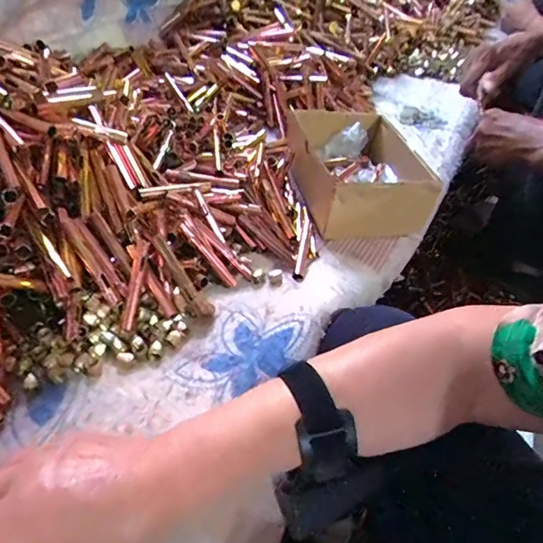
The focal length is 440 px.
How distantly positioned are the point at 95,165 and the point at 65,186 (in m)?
0.039

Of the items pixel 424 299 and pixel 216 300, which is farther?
pixel 424 299

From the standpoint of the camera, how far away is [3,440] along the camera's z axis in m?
0.321

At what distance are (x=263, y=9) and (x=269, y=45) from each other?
0.442 ft

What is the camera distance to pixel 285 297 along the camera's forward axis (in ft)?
1.408

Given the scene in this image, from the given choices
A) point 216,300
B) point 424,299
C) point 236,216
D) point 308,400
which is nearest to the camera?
point 308,400

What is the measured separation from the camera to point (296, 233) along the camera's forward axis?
0.506 meters

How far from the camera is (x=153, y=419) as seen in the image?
1.086 ft

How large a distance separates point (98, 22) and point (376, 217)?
56.1 centimetres

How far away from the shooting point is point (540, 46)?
2.741ft

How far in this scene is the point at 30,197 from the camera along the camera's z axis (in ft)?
1.191

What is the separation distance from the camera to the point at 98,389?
0.352 m

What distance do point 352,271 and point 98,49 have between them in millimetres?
565

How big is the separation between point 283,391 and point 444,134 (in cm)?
59.4

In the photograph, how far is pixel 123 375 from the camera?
36.3 centimetres

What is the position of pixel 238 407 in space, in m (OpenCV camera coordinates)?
(-0.021, 0.085, 0.280)

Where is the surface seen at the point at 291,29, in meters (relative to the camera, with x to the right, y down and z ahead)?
(0.033, -0.398, 0.731)

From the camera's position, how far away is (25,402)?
0.347m

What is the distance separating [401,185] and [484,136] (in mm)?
251

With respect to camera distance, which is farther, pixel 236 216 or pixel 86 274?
pixel 236 216

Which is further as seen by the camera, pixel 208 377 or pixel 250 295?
pixel 250 295

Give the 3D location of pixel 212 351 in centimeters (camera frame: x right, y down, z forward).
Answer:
(-5.0, 6.8, 38.0)

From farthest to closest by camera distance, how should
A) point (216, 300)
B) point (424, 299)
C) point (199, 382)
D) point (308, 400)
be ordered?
point (424, 299) → point (216, 300) → point (199, 382) → point (308, 400)
